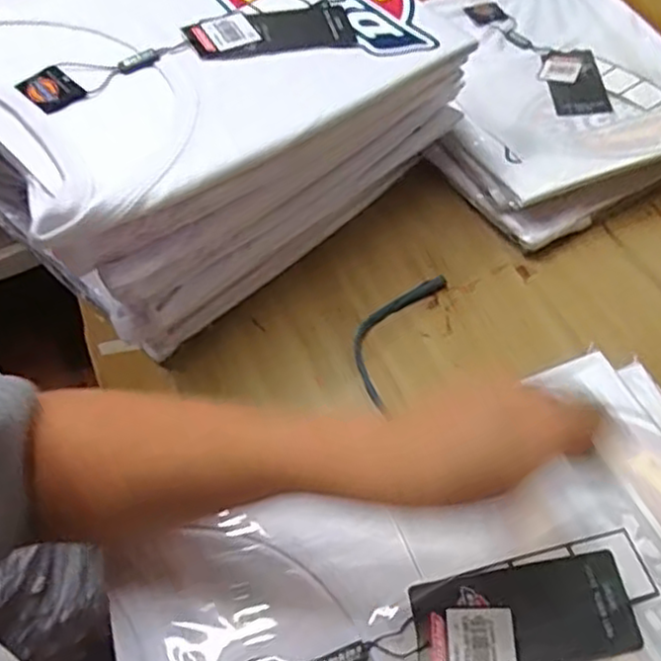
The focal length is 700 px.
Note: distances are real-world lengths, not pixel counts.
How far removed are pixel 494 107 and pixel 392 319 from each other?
0.793 ft

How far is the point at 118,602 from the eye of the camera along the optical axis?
35.2cm

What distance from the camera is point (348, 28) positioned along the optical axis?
0.533m

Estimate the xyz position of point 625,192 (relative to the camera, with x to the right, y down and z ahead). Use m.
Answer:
(0.264, -0.123, 0.624)

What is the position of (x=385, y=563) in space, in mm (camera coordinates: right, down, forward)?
(30, 125, 368)

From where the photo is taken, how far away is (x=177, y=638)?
341 mm

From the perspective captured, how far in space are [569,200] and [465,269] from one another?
0.391 ft

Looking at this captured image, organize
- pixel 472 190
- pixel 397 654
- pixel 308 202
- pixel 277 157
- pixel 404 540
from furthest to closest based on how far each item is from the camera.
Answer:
pixel 472 190, pixel 308 202, pixel 277 157, pixel 404 540, pixel 397 654

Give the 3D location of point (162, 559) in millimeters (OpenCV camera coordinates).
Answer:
(-89, 122, 367)

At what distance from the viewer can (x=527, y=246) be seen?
1.919 feet

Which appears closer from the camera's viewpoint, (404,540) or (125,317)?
(404,540)

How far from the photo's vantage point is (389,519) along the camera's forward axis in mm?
379

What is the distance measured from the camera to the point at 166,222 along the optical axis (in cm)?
42.8

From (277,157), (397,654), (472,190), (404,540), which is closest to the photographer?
(397,654)

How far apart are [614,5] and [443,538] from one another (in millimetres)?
627

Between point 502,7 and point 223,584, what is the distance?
2.197ft

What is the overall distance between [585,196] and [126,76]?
1.270 ft

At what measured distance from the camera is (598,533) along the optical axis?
14.48 inches

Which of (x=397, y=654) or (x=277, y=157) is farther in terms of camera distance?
(x=277, y=157)

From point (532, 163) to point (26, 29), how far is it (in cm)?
40.5

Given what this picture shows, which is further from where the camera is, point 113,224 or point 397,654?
point 113,224

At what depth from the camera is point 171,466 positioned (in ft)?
0.981

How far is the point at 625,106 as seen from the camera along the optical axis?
64.0 cm
